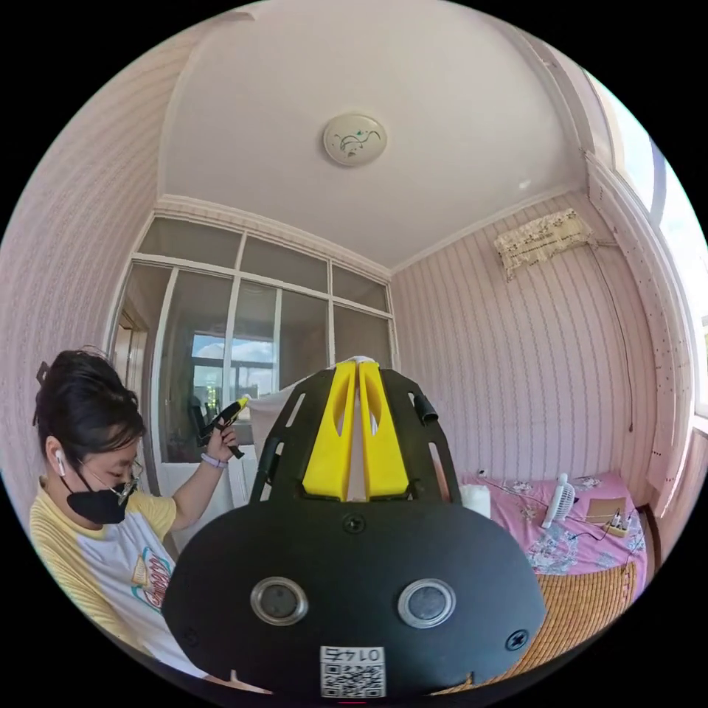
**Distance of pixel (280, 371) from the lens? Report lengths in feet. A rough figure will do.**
around 6 ft

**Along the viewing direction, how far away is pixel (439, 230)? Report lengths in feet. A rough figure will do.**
around 6 ft

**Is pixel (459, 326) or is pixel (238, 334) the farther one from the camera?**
pixel (459, 326)

